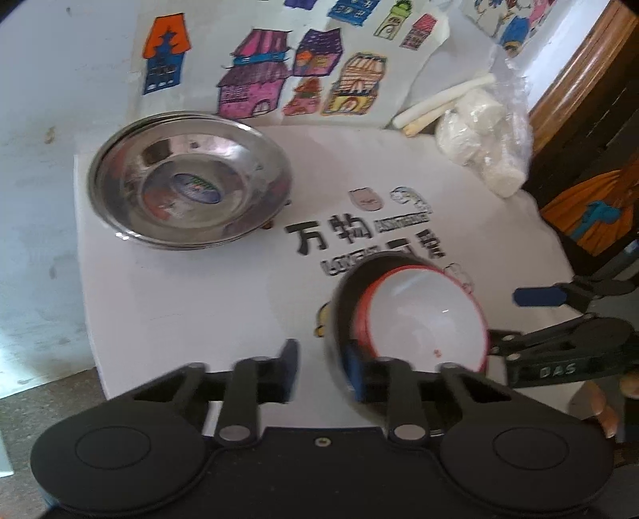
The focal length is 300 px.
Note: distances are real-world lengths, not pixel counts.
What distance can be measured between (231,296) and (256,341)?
37 mm

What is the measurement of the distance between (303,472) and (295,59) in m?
0.343

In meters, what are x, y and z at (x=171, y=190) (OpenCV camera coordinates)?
(-0.123, -0.069, 0.215)

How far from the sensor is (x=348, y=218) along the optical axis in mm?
287

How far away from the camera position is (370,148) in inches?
14.79

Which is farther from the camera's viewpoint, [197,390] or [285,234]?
[285,234]

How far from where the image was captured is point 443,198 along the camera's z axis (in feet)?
1.262

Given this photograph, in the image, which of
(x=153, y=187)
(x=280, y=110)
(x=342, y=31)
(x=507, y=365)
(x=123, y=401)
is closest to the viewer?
(x=123, y=401)

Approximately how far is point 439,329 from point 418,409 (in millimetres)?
113

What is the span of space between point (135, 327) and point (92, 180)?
0.116 meters

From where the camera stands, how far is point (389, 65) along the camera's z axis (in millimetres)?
321

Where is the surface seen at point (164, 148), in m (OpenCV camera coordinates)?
(-0.143, -0.115, 0.225)

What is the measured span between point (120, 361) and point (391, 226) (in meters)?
0.273

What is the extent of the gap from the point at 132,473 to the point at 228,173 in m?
0.246

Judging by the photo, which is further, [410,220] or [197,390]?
[410,220]

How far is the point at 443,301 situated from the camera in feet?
0.568

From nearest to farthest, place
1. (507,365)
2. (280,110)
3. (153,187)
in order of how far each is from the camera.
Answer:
(507,365)
(153,187)
(280,110)

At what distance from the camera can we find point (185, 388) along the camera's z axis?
0.254 ft

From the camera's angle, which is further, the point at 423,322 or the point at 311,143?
the point at 311,143

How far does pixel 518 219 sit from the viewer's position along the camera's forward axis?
47.0cm

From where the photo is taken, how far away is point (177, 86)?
0.714ft

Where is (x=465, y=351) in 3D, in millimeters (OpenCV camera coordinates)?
(87, 46, 162)

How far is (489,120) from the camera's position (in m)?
0.386
